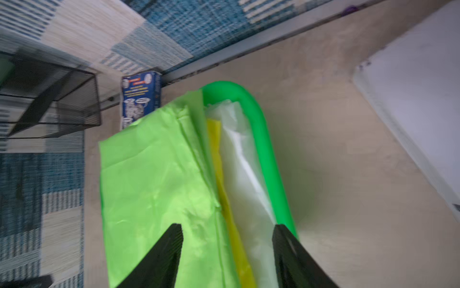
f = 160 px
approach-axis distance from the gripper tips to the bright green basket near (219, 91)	0.13 m
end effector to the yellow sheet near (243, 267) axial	0.03 m
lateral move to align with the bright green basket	0.01 m left
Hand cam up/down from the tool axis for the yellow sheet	Down
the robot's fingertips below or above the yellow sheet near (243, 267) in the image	Above
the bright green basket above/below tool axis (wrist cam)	0.05 m up
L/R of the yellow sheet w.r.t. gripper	Right
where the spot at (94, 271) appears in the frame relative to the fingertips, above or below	Below
